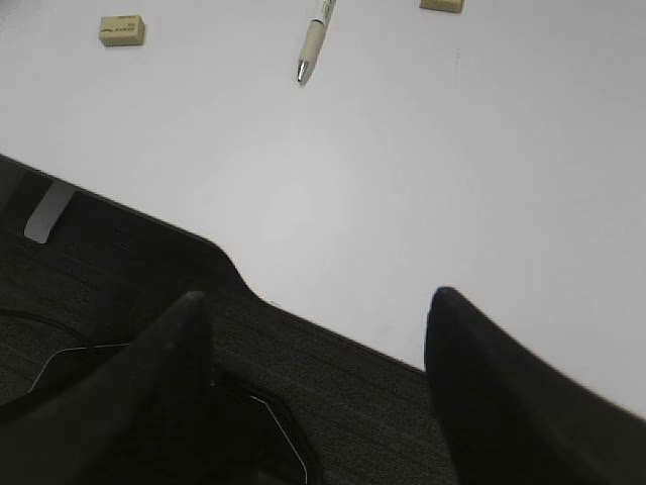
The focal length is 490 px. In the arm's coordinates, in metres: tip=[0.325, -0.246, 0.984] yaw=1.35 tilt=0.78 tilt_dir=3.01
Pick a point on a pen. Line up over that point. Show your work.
Pen: at (317, 29)
Where the gripper would land: (354, 396)
Error right in the image ≈ -0.012 m
Error up in the image ≈ 0.261 m
Image right, in the arm's axes = (cos(yaw), sin(yaw)) = (cos(1.35), sin(1.35)) = (0.219, 0.976)
Image up, in the arm's axes = (-sin(yaw), cos(yaw)) = (-0.976, 0.219)
Move = error right × image right + error up × image up = -0.012 × (0.219, 0.976) + 0.261 × (-0.976, 0.219) = (-0.257, 0.045) m
Target = tip + move = (0.325, -0.246) + (-0.257, 0.045) = (0.068, -0.201) m
Length of the move = √((-0.257)² + 0.045²) = 0.261 m
Lined up already (within 0.02 m)? 0.261 ≥ 0.02, so no
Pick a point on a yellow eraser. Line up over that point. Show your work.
Yellow eraser: at (119, 30)
Where the gripper would land: (354, 396)
Error right in the image ≈ -0.171 m
Error up in the image ≈ 0.267 m
Image right, in the arm's axes = (cos(yaw), sin(yaw)) = (cos(1.35), sin(1.35)) = (0.219, 0.976)
Image up, in the arm's axes = (-sin(yaw), cos(yaw)) = (-0.976, 0.219)
Move = error right × image right + error up × image up = -0.171 × (0.219, 0.976) + 0.267 × (-0.976, 0.219) = (-0.298, -0.108) m
Target = tip + move = (0.325, -0.246) + (-0.298, -0.108) = (0.027, -0.354) m
Length of the move = √((-0.298)² + (-0.108)²) = 0.317 m
Lined up already (within 0.02 m)? 0.317 ≥ 0.02, so no
